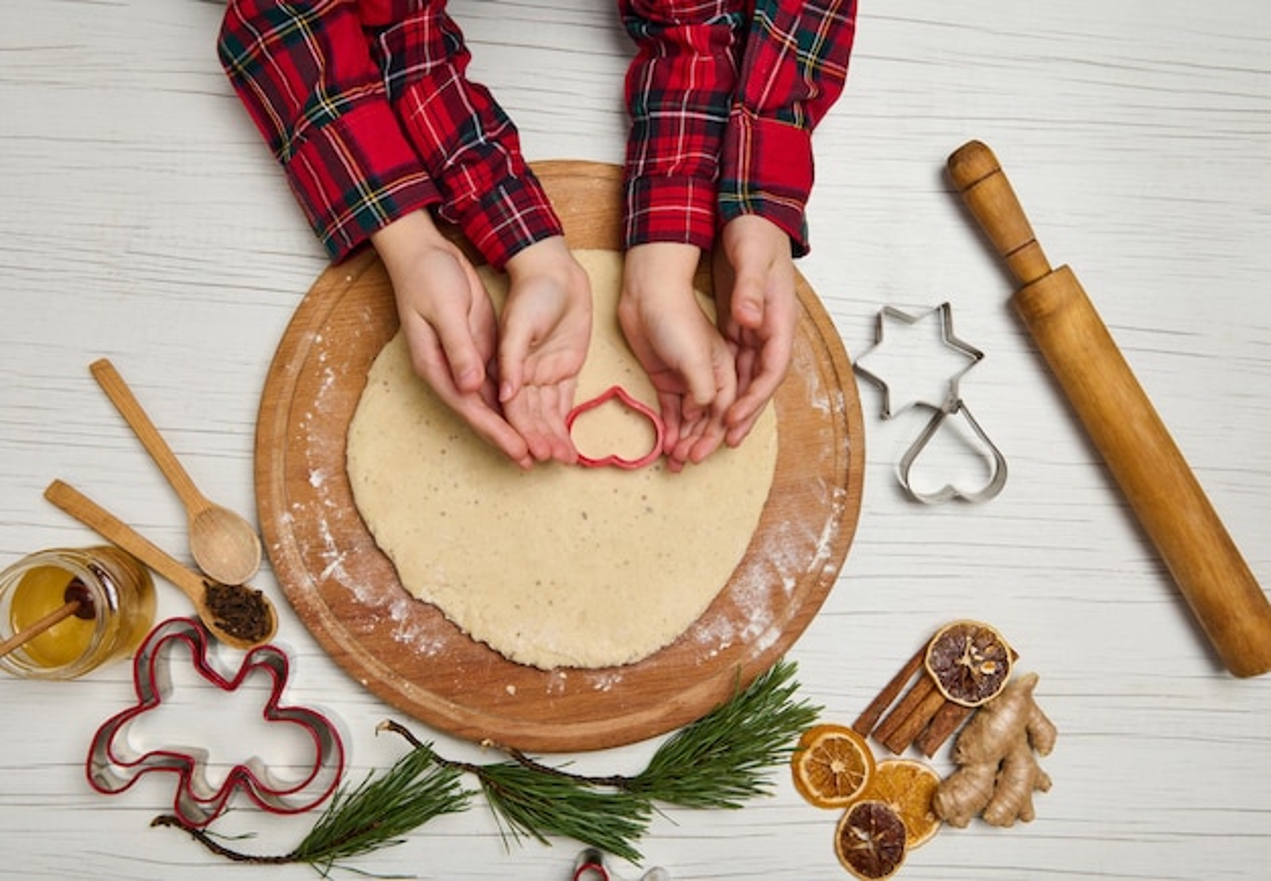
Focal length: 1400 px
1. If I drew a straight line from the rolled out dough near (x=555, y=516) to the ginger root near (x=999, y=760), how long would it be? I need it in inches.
12.7 inches
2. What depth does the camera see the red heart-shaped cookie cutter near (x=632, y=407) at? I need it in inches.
33.3 inches
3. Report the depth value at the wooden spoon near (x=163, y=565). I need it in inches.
32.9 inches
